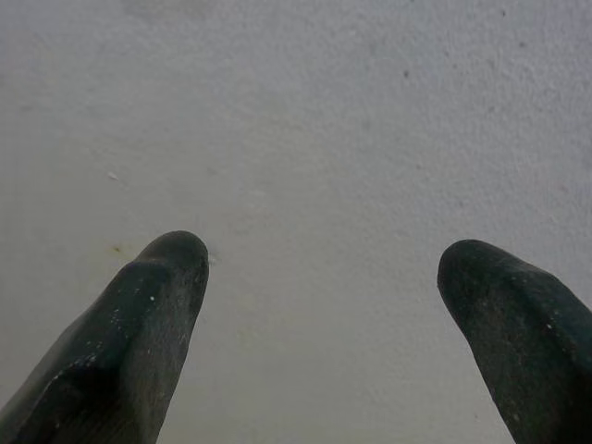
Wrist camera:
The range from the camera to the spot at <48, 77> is 9 in.
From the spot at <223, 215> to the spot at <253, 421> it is 7 in.
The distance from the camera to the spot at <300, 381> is 11 in.
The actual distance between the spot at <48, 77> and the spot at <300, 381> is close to 11 in.
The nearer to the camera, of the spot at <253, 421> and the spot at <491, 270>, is the spot at <491, 270>.
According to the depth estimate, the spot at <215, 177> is 9 in from the camera.
